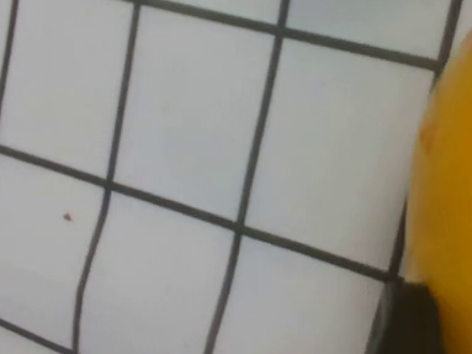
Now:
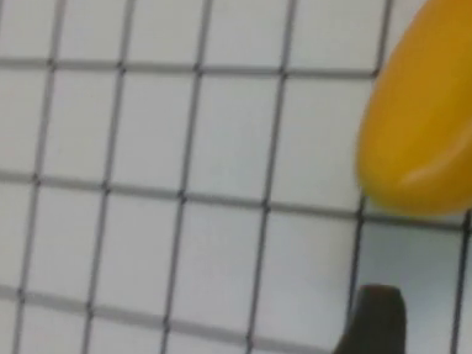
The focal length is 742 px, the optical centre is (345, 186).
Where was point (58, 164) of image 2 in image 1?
out of view
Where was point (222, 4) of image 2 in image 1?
out of view
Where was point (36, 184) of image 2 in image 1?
out of view
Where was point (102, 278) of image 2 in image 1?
out of view
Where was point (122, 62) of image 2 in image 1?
out of view
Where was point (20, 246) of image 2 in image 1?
out of view
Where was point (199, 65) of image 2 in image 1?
out of view
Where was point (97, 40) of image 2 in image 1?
out of view
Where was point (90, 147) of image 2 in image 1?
out of view
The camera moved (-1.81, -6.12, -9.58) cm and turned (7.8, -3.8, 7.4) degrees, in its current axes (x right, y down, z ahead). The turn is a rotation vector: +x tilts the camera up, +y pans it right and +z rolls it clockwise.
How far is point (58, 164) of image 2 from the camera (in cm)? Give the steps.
Match in image 1: out of view, so can't triangulate
Depth: about 37.1 cm
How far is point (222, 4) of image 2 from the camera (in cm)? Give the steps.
Match in image 1: out of view, so can't triangulate
Depth: about 32.6 cm
